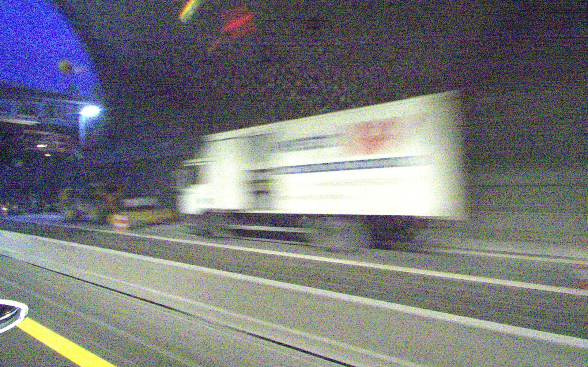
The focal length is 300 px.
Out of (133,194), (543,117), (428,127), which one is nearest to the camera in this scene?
(428,127)

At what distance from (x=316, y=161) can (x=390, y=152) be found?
173 cm

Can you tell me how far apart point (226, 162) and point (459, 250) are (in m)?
6.36

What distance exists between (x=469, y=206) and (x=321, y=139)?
488 centimetres

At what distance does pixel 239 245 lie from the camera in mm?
8119

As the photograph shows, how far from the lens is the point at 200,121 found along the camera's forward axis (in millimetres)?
13168

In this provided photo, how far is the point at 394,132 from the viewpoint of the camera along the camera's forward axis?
6.04 metres

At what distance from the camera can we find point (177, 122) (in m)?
13.9

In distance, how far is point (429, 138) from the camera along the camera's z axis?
572 cm

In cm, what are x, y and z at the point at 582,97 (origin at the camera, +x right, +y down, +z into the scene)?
(671, -205, 699)

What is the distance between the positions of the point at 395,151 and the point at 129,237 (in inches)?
330

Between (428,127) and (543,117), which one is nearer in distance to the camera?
(428,127)

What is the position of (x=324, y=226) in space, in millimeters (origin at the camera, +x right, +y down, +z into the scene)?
(715, 843, 7130)

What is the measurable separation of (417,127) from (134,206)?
466 inches

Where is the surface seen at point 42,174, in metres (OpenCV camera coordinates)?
(-20.60, -1.14, 24.61)

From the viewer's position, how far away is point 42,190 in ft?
81.1

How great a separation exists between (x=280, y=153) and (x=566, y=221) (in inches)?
281

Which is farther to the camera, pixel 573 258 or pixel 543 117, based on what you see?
pixel 543 117

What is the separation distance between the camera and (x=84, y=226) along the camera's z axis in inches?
496

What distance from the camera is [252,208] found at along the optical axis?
26.9ft

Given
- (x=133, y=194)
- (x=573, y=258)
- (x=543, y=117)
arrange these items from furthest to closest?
(x=133, y=194) → (x=543, y=117) → (x=573, y=258)

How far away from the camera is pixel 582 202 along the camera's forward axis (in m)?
7.29

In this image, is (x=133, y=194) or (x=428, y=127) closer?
(x=428, y=127)
